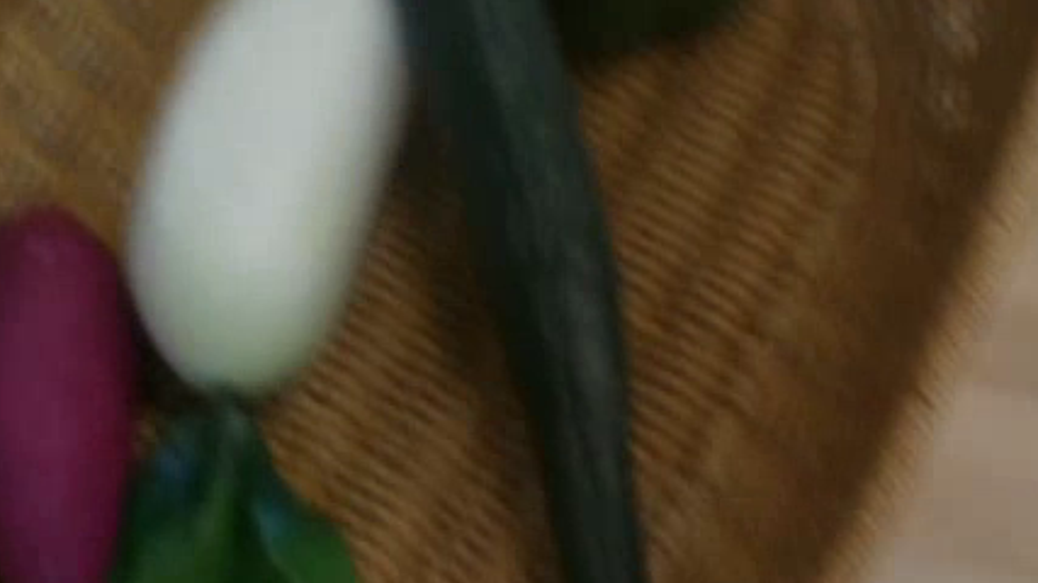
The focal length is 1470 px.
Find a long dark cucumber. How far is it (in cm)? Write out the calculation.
Pixel: (536, 280)
Endpoints: (490, 303), (619, 267)
Size in the image = √((619 − 490)² + (303 − 267)²) = 134 px
Physical size ≈ 3.4 cm
Distance from the camera = focal length × physical size / size in the image = 1470 × 3.4 / 134 = 37.3 cm
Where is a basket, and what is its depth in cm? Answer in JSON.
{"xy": [779, 423], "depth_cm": 38.6}
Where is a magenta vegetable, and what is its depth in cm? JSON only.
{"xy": [40, 438], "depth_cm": 35.8}
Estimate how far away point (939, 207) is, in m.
0.369
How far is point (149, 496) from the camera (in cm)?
37.3
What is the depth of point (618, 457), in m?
0.365
